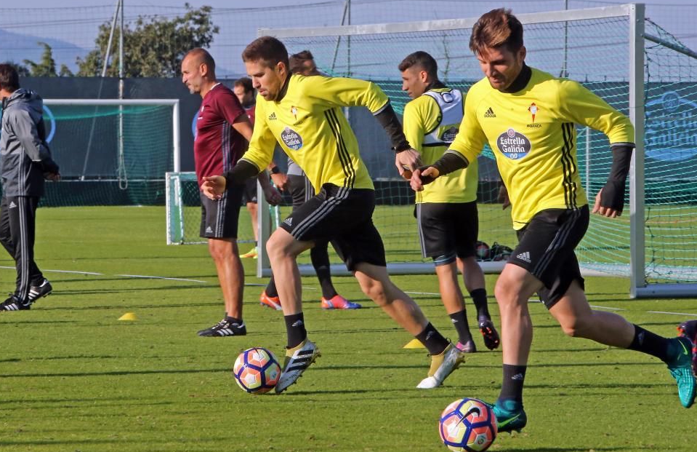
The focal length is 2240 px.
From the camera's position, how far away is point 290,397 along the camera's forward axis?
39.0 ft

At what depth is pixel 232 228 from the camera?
658 inches

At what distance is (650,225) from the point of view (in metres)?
31.7

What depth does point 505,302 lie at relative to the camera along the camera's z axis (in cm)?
997

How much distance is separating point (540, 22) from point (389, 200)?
21229mm

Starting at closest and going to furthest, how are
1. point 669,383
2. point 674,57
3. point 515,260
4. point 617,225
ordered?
point 515,260, point 669,383, point 674,57, point 617,225

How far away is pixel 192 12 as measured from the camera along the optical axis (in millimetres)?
56425

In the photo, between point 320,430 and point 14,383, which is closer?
point 320,430

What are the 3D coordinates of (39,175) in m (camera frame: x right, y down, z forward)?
(-2.74, -0.44, 19.84)

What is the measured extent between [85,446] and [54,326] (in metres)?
8.17

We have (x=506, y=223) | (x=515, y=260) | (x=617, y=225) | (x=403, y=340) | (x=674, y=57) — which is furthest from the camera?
(x=506, y=223)

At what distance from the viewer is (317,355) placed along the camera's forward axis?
12.6 m

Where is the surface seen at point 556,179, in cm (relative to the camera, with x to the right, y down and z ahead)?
(96, -21, 1029)

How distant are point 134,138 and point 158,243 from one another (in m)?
25.2

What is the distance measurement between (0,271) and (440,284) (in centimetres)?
1299

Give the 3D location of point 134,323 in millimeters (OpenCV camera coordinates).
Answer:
(-1702, 776, 17824)

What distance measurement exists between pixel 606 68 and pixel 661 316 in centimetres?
756

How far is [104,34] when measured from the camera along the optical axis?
229ft

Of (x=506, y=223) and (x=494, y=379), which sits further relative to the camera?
(x=506, y=223)

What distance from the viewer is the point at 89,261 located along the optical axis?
2990 centimetres

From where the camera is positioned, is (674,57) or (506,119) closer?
(506,119)

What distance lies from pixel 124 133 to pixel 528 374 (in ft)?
160

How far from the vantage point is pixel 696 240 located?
117 feet
